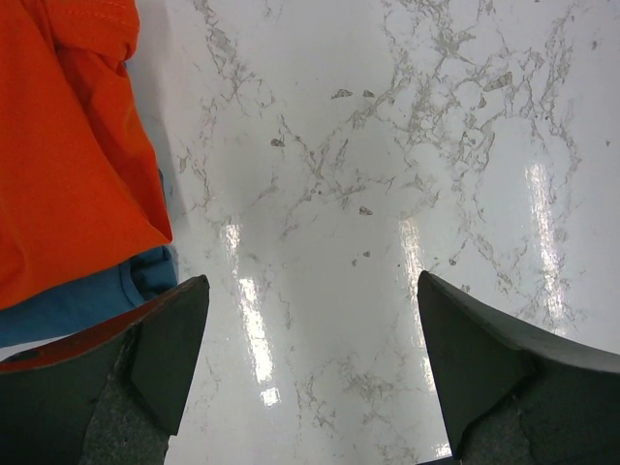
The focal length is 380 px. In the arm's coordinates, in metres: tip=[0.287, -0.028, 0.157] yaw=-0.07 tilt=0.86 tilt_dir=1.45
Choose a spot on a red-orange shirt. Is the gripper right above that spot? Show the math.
Red-orange shirt: at (68, 145)
Where the gripper would land: (301, 254)
Offset right in the image ≈ -0.133 m
Offset up in the image ≈ 0.068 m
Image right, in the arm's axes = (cos(yaw), sin(yaw)) = (cos(-0.07), sin(-0.07)) = (0.998, -0.070)
Image up, in the arm's axes = (-sin(yaw), cos(yaw)) = (0.070, 0.998)
Move = offset right × image right + offset up × image up = -0.133 × (0.998, -0.070) + 0.068 × (0.070, 0.998) = (-0.128, 0.077) m
New position = tip + move = (0.287, -0.028) + (-0.128, 0.077) = (0.159, 0.049) m
Distance to move = √((-0.128)² + 0.077²) = 0.149 m
Lined up (within 0.02 m)? 0.149 ≥ 0.02, so no
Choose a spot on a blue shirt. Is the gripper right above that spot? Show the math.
Blue shirt: at (87, 300)
Where the gripper would land: (301, 254)
Offset right in the image ≈ -0.144 m
Offset up in the image ≈ -0.027 m
Image right, in the arm's axes = (cos(yaw), sin(yaw)) = (cos(-0.07), sin(-0.07)) = (0.998, -0.070)
Image up, in the arm's axes = (-sin(yaw), cos(yaw)) = (0.070, 0.998)
Move = offset right × image right + offset up × image up = -0.144 × (0.998, -0.070) + (-0.027) × (0.070, 0.998) = (-0.146, -0.017) m
New position = tip + move = (0.287, -0.028) + (-0.146, -0.017) = (0.141, -0.045) m
Distance to move = √((-0.146)² + (-0.017)²) = 0.147 m
Lined up (within 0.02 m)? 0.147 ≥ 0.02, so no
